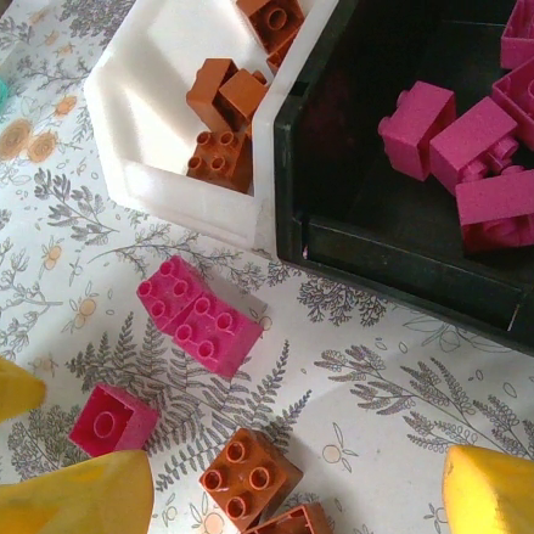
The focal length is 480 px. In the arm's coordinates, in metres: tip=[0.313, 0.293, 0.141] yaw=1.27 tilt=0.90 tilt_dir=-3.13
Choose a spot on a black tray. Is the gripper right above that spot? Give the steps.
Black tray: at (409, 285)
Where the gripper would land: (403, 482)
Gap right in the picture ~ 0.016 m
Gap up in the picture ~ 0.073 m
Picture right, in the arm's axes = (cos(yaw), sin(yaw)) = (cos(1.27), sin(1.27)) = (0.296, 0.955)
Picture up, in the arm's axes = (-sin(yaw), cos(yaw)) = (-0.955, 0.296)
Move = gap right * picture right + gap up * picture up = 0.016 * (0.296, 0.955) + 0.073 * (-0.955, 0.296) = (-0.065, 0.037) m
New position = tip + move = (0.313, 0.293) + (-0.065, 0.037) = (0.248, 0.330) m
Length of the move = sqrt((-0.065)**2 + 0.037**2) = 0.075 m
Lined up (within 0.02 m)? 0.075 >= 0.02, so no
